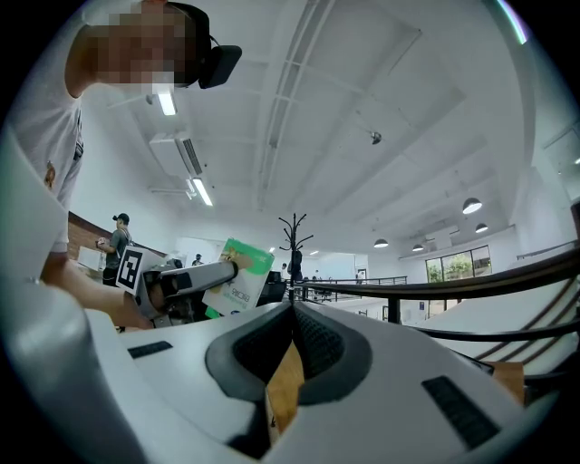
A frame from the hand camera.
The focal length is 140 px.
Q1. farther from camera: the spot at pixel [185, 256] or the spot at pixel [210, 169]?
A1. spot at pixel [185, 256]

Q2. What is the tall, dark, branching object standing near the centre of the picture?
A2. It is a coat stand.

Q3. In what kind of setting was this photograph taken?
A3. It was taken inside a large, bright room with white walls and a high white ceiling.

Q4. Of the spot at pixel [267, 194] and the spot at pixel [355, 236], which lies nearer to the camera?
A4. spot at pixel [267, 194]

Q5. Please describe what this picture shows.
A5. The picture shows a wide-angle view from a gripper in a bright indoor space, with a person wearing a headset at the upper left, a second gripper device beside a green and white package, and a dark railing on the right.

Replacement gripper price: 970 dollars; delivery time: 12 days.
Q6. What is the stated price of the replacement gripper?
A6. The stated price of the replacement gripper is 970 dollars.

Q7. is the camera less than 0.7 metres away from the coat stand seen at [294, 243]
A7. No.

